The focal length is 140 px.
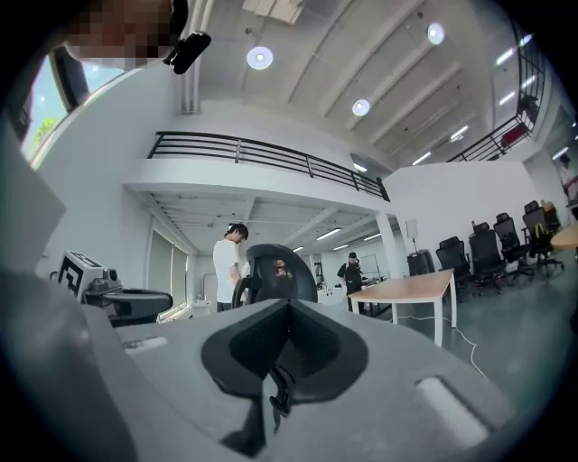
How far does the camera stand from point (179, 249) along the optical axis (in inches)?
148.90

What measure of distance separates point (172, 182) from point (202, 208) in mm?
1108

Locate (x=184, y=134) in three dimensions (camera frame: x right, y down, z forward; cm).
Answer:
(-192.8, -176.2, 180.1)

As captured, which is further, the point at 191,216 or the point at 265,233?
the point at 265,233

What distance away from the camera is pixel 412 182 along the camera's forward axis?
10.216ft

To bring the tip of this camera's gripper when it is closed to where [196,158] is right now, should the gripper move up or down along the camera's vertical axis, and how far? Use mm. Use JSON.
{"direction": "up", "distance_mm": 1274}

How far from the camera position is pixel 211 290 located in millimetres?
4753

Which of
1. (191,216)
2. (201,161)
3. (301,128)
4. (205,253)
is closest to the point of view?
(201,161)

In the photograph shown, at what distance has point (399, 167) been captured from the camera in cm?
631.9

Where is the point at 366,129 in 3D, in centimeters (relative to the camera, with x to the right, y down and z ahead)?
(322.0, -435.6, 458.3)

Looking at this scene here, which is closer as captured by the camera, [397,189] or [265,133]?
[265,133]

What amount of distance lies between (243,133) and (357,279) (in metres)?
4.160

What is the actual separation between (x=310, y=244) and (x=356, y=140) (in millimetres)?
5048

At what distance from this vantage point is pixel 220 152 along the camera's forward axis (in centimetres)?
203.4

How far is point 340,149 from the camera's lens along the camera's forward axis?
385.7 cm

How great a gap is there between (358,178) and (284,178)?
2.625 meters

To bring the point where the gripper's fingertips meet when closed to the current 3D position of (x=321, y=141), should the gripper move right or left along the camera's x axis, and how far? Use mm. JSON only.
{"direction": "right", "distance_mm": 901}

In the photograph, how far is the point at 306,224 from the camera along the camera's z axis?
13.236ft

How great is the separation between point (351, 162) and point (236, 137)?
350.1cm

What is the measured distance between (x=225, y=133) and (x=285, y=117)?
72.28 inches

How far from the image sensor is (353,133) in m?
4.665

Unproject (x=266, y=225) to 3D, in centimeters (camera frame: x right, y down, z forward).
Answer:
(-66.9, -17.8, 380.6)

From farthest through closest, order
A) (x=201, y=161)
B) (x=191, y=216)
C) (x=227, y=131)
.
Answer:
1. (x=191, y=216)
2. (x=227, y=131)
3. (x=201, y=161)

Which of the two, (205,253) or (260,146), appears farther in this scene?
(205,253)

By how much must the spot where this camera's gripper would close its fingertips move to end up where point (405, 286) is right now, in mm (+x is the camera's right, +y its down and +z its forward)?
(1311, 571, 1105)

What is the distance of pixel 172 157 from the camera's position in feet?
5.545

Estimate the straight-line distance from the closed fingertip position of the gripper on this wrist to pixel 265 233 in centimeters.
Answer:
437.5
